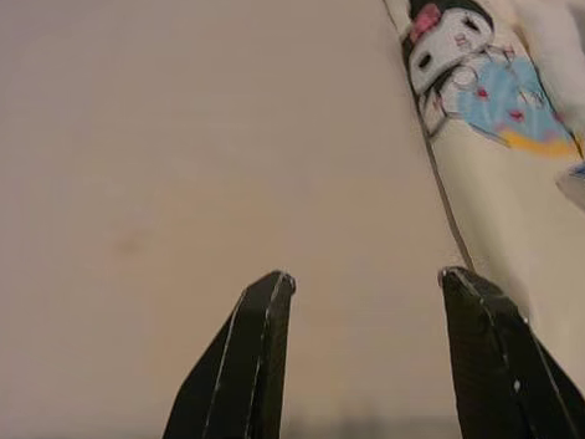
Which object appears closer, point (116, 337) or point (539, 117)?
point (116, 337)

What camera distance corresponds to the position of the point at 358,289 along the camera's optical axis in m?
0.36

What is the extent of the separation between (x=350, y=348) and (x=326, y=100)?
0.838ft

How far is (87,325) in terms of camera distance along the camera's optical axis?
356 millimetres

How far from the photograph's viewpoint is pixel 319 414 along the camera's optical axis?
315 millimetres

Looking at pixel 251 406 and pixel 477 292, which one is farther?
pixel 477 292

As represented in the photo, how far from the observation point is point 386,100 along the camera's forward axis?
0.49m

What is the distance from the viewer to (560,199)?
0.36 meters

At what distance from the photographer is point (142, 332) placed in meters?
0.35

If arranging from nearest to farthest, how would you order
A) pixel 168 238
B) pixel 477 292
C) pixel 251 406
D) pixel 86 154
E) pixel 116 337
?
pixel 251 406 → pixel 477 292 → pixel 116 337 → pixel 168 238 → pixel 86 154

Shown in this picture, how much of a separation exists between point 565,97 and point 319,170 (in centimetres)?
22.1

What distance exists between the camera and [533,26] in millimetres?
470

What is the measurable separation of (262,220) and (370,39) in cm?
27.4

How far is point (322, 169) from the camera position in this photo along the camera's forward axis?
0.44 metres

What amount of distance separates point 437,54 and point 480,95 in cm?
7.0

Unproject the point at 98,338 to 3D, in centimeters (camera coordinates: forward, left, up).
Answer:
(34.9, 12.8, -8.0)

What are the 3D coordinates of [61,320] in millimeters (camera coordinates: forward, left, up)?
(361, 157, -69)

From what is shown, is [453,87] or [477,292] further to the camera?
[453,87]

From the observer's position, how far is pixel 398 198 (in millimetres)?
411

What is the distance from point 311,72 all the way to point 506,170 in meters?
0.24

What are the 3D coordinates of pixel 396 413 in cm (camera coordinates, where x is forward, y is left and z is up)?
(31.2, -6.5, -12.1)

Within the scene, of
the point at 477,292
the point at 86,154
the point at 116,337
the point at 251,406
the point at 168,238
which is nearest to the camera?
the point at 251,406

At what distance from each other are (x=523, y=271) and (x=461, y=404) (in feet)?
0.81
